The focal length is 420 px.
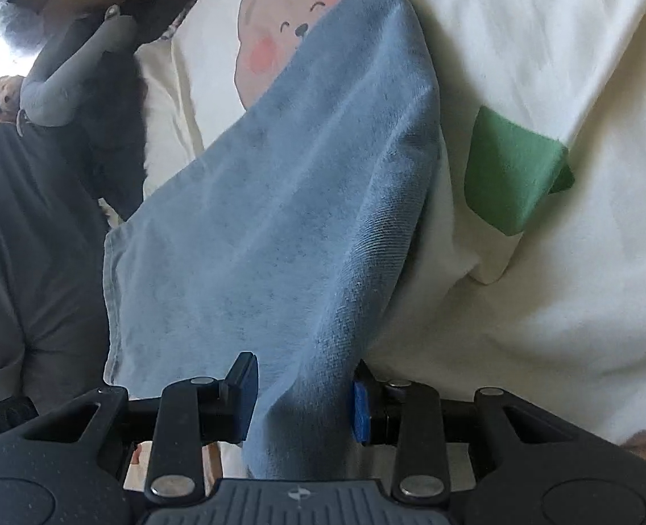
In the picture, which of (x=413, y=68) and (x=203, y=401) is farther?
(x=413, y=68)

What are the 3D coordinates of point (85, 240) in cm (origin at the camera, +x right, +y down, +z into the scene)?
(-44.7, -4.2, 71.3)

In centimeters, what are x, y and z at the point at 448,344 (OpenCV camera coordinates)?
(5.7, 3.7, 18.5)

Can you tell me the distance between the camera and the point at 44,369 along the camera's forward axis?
26.86 inches

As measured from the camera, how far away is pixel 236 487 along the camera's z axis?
53 mm

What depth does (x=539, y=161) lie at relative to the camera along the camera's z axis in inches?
6.36

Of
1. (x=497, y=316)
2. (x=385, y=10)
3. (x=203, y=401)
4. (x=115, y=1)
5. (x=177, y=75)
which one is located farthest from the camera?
(x=115, y=1)

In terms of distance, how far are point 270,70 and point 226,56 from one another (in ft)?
0.356

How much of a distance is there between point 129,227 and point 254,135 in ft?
0.831

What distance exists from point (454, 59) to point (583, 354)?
0.155m

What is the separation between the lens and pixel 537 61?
16.1cm

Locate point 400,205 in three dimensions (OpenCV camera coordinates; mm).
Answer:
(26, -19, 141)

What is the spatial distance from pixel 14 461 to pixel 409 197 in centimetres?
13.4

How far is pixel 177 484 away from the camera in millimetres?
54

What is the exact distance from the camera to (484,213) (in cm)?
18.6

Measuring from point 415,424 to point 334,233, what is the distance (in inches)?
6.98

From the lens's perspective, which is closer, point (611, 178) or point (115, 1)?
point (611, 178)

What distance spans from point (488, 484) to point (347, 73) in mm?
238

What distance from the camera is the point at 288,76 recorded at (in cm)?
27.7

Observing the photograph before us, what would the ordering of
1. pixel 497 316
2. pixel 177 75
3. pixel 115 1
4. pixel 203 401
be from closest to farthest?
1. pixel 203 401
2. pixel 497 316
3. pixel 177 75
4. pixel 115 1

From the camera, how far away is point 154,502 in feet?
0.162

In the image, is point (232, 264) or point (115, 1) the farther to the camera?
point (115, 1)

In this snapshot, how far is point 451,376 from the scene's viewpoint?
17.8cm
